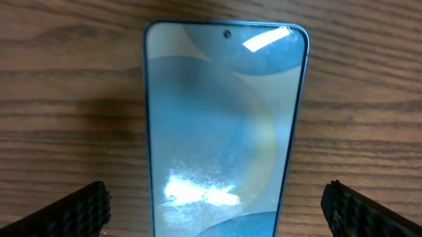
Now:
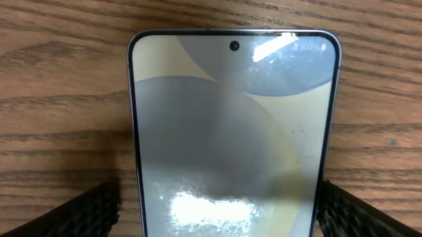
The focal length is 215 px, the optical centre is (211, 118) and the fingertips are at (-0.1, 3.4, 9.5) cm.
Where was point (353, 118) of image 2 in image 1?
[320, 97]
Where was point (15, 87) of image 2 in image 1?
[48, 60]
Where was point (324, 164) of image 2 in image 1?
[294, 131]
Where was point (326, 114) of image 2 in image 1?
[296, 91]
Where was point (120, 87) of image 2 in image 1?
[135, 64]
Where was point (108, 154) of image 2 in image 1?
[122, 119]
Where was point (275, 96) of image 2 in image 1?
[257, 75]
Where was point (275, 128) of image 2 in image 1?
[257, 101]
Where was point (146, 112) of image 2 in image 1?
[156, 84]
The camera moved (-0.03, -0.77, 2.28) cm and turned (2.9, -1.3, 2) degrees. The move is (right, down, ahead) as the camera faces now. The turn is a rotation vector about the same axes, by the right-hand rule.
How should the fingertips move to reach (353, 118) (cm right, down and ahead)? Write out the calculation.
In image 1: (320, 97)
Lens distortion: small
Without the rotation = (320, 97) rotated by (-2.9, 1.3, -2) degrees = (325, 104)
Parallax in x = 325 - 353 = -28 px
Pixels from centre = 325 - 211 = 114 px
Depth = (focal length * move right - pixels from centre * move ahead) / parallax = (215 * (-0.03) - 114 * 2.28) / (-28) = (-6.45 - 259.92) / (-28) = -266.37 / (-28) = 9.5 cm
Right of the camera = (x - centre x) * depth / focal length = (353 - 211) * 9.5 / 215 = 6.3 cm
Down from the camera = (y - centre y) * depth / focal length = (118 - 118) * 9.5 / 215 = 0.0 cm
From the fingertips = (right, down, depth) - fingertips = (6.3, 0.0, 9.5) - (-0.1, 3.4, 9.5) = (6.4, -3.4, 0.0) cm
Would closing now pinch that exact spot? no
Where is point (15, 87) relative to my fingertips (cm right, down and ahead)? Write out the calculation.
In image 1: (48, 60)
Lens distortion: small
Without the rotation = (48, 60) rotated by (-2.9, 1.3, -2) degrees = (56, 78)
Parallax in x = 56 - 15 = 41 px
Pixels from centre = 56 - 211 = -155 px
Depth = (focal length * move right - pixels from centre * move ahead) / parallax = (215 * (-0.03) - (-155) * 2.28) / 41 = (-6.45 - (-353.4)) / 41 = 346.95 / 41 = 8.5 cm
Right of the camera = (x - centre x) * depth / focal length = (15 - 211) * 8.5 / 215 = -7.7 cm
Down from the camera = (y - centre y) * depth / focal length = (87 - 118) * 8.5 / 215 = -1.2 cm
From the fingertips = (right, down, depth) - fingertips = (-7.7, -1.2, 8.5) - (-0.1, 3.4, 9.5) = (-7.6, -4.6, -1.0) cm
Would closing now pinch that exact spot? no
